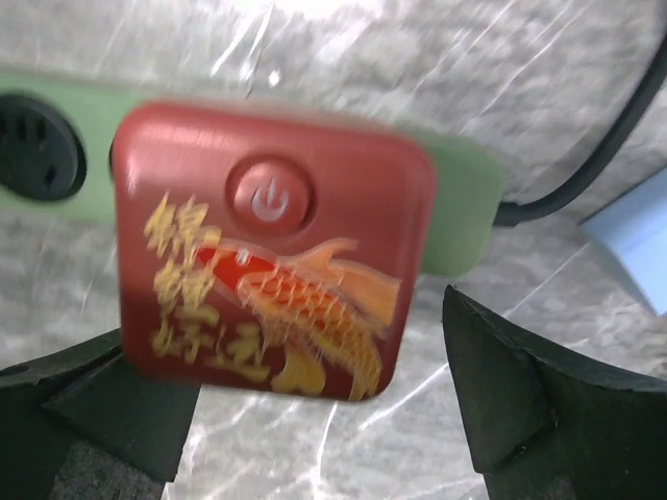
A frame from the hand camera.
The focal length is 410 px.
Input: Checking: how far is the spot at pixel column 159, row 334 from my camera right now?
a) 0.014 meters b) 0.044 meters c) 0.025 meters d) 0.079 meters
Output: d
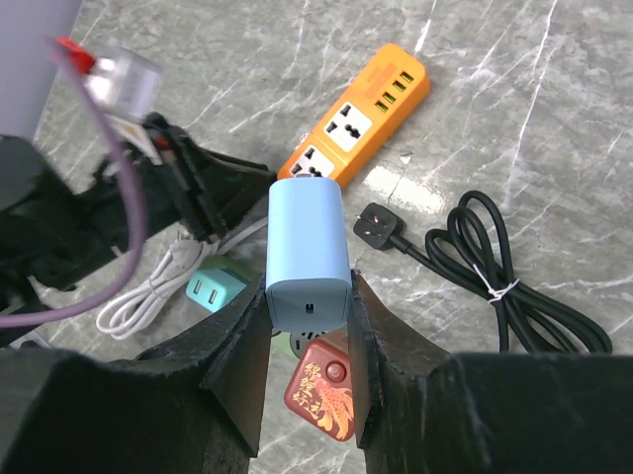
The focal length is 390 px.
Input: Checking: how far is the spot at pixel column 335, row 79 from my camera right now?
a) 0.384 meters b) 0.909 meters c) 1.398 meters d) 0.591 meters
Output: a
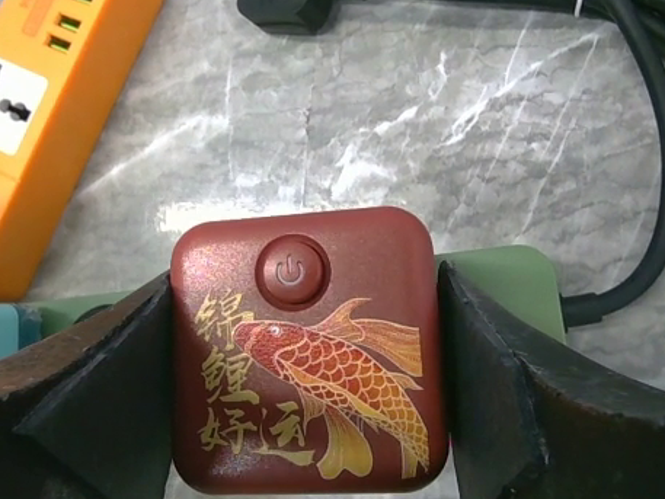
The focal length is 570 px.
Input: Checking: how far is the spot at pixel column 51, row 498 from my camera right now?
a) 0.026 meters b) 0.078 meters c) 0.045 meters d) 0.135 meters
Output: b
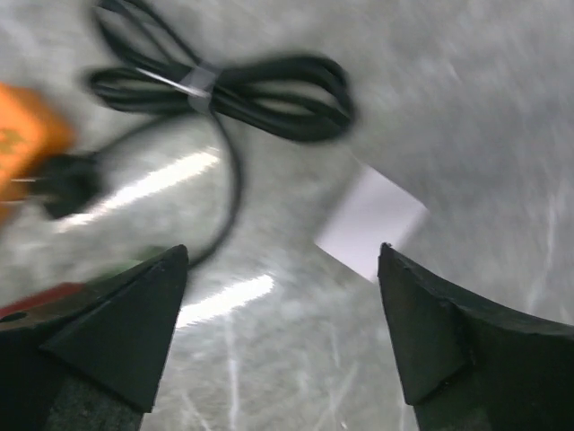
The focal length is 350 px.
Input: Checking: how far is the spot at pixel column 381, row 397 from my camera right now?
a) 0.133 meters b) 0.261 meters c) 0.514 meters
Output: b
